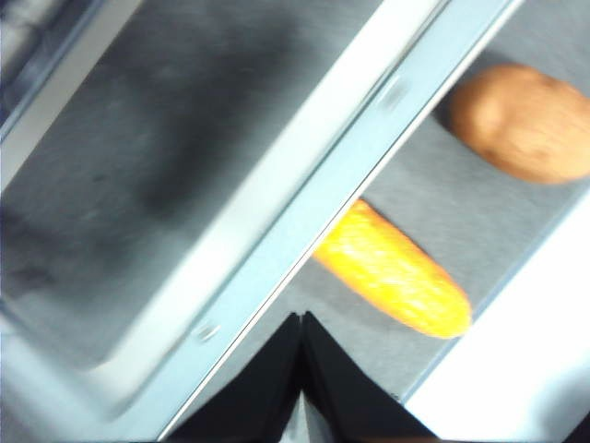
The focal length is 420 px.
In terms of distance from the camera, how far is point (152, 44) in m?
0.24

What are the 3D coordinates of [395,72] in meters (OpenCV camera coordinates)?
(0.038, -0.060, 0.168)

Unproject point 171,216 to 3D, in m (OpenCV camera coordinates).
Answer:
(-0.080, -0.004, 0.258)

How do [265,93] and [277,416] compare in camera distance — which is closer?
[277,416]

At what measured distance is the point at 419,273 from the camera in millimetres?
252

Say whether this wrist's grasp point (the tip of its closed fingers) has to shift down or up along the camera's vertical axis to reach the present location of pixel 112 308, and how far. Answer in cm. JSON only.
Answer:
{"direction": "down", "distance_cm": 2.5}

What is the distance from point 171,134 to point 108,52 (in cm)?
5.5

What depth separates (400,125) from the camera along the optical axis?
0.16 m

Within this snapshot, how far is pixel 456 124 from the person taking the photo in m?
0.25

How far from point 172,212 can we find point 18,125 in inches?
3.78

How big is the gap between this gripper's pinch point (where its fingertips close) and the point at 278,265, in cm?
5.8

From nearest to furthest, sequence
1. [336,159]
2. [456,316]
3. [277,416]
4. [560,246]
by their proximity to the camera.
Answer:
[277,416] → [336,159] → [456,316] → [560,246]

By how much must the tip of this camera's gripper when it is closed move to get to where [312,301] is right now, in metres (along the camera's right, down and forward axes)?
(0.006, 0.024, 0.160)

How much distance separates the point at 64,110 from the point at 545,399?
38.9cm

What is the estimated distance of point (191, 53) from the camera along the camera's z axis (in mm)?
241

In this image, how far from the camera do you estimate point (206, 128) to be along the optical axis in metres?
0.25

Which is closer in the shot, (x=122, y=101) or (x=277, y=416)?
(x=277, y=416)

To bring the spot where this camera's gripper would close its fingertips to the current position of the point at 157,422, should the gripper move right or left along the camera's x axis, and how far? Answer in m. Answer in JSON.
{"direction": "left", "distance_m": 0.068}

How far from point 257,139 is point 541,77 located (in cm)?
16.0

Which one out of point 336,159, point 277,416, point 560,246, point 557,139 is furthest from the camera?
point 560,246

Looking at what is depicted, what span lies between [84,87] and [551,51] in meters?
0.29

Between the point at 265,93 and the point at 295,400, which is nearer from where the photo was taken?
the point at 295,400

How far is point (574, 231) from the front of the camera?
300 millimetres

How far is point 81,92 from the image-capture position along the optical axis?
0.780 ft

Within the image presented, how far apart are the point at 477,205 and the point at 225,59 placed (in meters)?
0.19

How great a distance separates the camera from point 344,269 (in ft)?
0.78

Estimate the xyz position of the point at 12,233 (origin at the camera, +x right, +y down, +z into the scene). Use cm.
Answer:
(-17.1, 0.6, 24.8)
